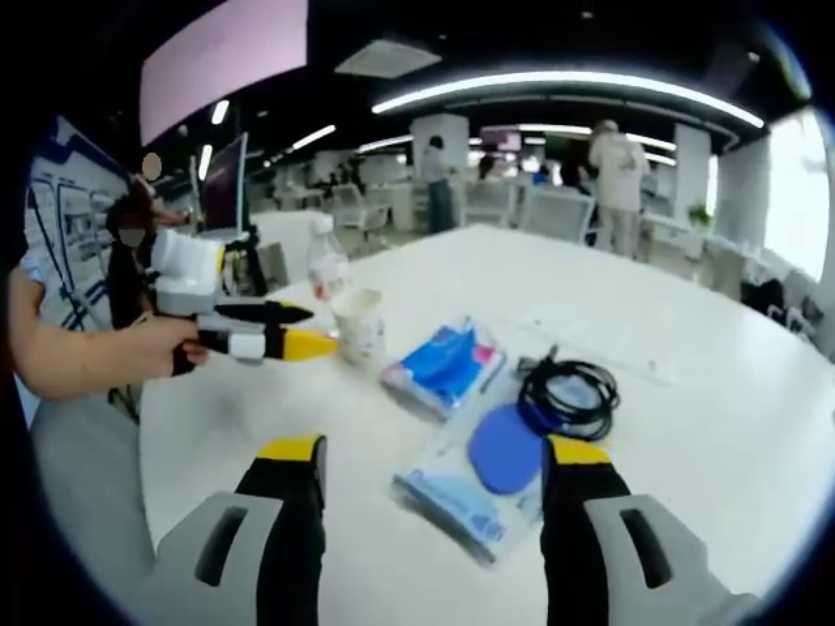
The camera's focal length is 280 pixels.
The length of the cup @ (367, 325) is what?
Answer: Looks like 10 centimeters.
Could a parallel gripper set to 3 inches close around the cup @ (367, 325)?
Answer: yes
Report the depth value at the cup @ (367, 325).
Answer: 31 centimeters, roughly.
